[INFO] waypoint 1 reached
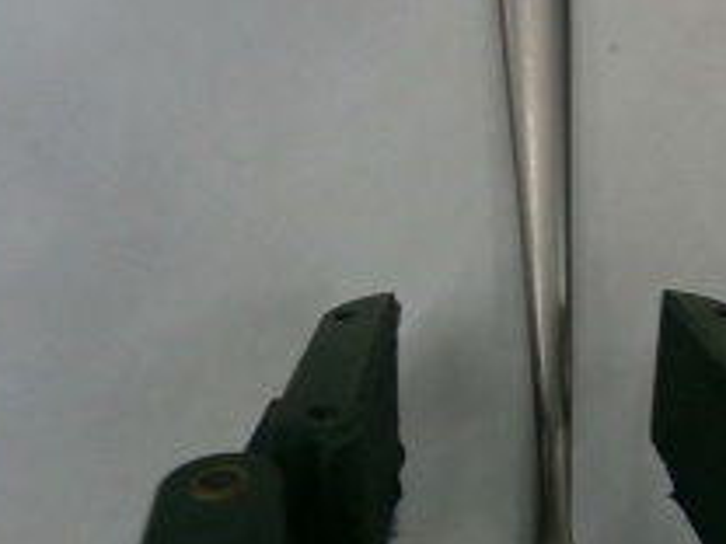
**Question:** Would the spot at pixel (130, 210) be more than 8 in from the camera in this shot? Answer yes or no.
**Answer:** no

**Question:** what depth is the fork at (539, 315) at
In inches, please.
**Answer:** Looks like 4.7 in.

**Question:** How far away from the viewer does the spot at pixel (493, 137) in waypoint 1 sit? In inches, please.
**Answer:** The camera is 4.9 in from the spot at pixel (493, 137) in waypoint 1.

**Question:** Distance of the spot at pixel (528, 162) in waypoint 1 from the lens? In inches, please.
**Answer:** That's 4.8 in.

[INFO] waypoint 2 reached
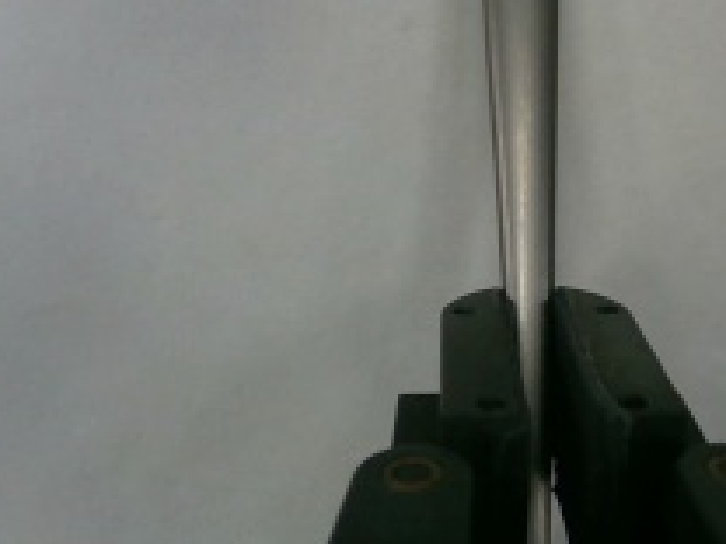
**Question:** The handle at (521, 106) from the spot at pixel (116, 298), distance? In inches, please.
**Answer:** That's roughly 2.8 in.

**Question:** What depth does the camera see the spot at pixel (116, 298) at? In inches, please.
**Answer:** It's 5.1 in away.

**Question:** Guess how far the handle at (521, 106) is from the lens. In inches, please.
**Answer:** The camera is 3.9 in from the handle at (521, 106).

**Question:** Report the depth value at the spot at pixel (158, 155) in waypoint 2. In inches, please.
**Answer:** Its depth is about 5.1 in.

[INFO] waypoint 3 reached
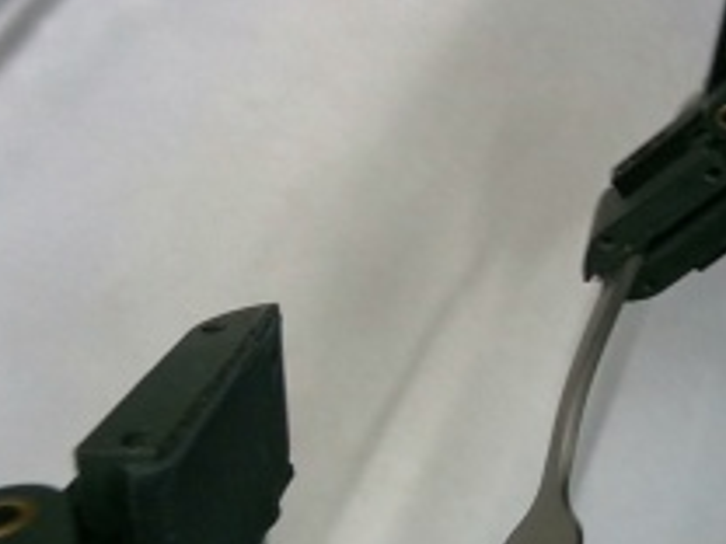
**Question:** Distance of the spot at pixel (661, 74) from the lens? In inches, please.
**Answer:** I'd say 9.3 in.

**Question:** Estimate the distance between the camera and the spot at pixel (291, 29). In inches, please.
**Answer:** Its depth is about 9.4 in.

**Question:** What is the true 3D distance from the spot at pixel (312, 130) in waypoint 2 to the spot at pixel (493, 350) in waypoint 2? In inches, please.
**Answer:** Roughly 2.3 in in a straight line.

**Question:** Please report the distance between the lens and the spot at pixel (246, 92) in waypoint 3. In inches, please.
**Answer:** It's about 9.1 in away.

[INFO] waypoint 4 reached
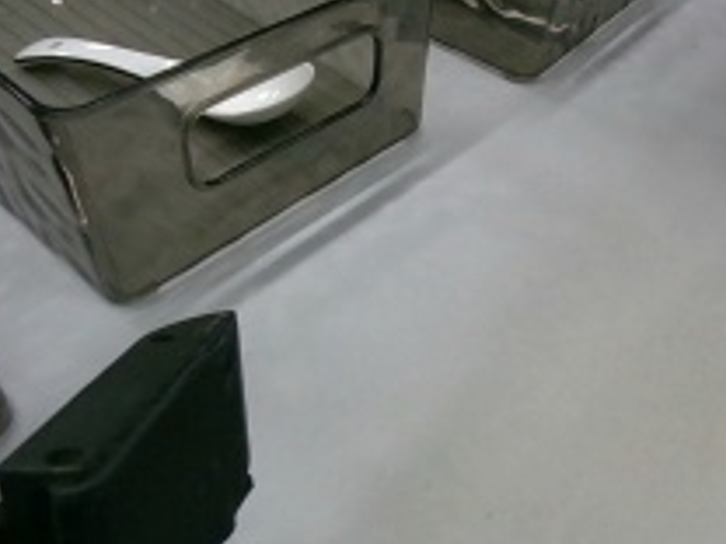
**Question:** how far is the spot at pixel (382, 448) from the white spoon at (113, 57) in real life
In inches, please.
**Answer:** About 8.1 in.

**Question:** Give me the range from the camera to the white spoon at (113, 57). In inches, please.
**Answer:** Close to 13.1 in.

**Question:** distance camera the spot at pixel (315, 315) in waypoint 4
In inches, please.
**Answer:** The camera is 10.2 in from the spot at pixel (315, 315) in waypoint 4.

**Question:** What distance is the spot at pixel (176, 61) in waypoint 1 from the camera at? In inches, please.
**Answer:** It's about 5.1 in away.

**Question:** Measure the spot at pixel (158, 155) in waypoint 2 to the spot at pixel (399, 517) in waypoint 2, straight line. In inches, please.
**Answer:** Straight line: 3.3 in.

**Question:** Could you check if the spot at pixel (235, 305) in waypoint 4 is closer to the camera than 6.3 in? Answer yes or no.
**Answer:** no

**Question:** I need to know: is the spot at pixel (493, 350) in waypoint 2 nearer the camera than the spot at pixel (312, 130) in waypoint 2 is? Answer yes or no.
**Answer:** yes

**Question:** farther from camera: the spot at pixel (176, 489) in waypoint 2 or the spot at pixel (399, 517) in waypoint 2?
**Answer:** Looks like the spot at pixel (176, 489) in waypoint 2.

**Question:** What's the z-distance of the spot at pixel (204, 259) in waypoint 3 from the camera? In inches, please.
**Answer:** Roughly 8.3 in from the viewpoint.

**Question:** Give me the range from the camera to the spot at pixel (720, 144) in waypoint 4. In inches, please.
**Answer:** Close to 13.0 in.

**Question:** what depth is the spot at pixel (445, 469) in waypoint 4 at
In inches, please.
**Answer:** Approximately 8.7 in.

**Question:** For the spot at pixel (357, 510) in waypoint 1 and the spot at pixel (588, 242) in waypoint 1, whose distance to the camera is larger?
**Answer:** I think the spot at pixel (588, 242) in waypoint 1.

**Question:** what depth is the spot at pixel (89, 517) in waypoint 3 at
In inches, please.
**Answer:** 2.7 in or so.

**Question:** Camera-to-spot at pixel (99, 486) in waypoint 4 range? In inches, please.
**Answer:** That's 2.6 in.

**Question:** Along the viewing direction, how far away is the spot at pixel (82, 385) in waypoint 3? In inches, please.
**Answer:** Looks like 7.9 in.

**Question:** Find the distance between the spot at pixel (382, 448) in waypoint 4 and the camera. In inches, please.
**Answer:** It's about 8.9 in away.

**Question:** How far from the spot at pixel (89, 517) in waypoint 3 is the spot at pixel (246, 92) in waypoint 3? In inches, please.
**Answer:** About 7.0 in apart.

